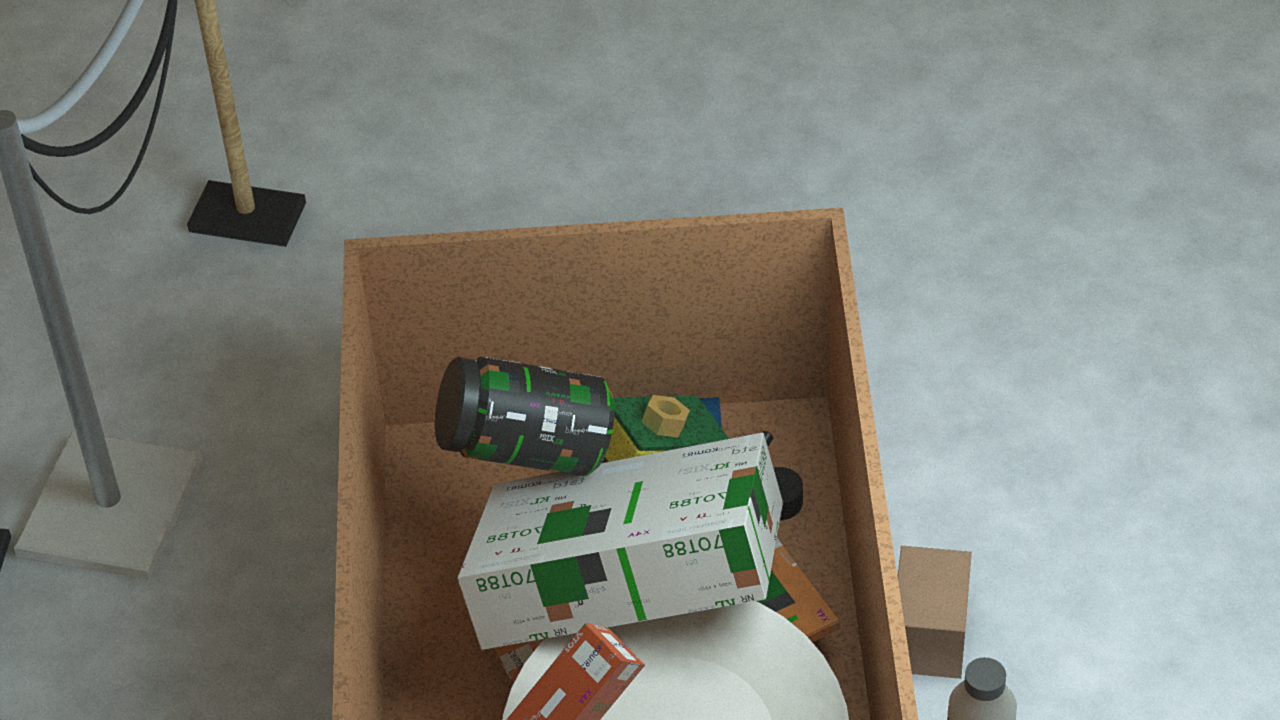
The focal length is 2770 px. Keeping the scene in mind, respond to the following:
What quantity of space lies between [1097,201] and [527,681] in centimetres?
78.4

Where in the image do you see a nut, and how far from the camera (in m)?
(665, 416), 2.205 m

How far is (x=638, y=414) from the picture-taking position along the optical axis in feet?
7.310

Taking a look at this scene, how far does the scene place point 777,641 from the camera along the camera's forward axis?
2.068 meters

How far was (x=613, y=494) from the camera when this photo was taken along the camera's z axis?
6.911ft

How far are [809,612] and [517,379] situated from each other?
0.294 meters

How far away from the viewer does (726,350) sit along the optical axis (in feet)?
7.616

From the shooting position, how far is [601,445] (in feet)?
6.936

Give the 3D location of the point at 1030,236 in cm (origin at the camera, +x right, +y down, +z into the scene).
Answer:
(35.2, -11.1, 249.6)

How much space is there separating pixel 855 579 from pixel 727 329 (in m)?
0.244

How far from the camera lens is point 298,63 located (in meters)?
2.689

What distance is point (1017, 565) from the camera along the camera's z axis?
7.372 ft

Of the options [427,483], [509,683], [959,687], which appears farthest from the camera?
[427,483]

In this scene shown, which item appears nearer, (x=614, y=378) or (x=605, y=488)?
(x=605, y=488)

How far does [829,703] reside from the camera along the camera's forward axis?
2035 millimetres

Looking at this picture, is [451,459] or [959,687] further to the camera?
[451,459]

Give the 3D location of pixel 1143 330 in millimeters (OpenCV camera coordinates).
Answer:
(439, -26, 2414)

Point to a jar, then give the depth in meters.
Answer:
(524, 415), 2.091 meters

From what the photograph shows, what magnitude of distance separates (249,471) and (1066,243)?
0.755 meters
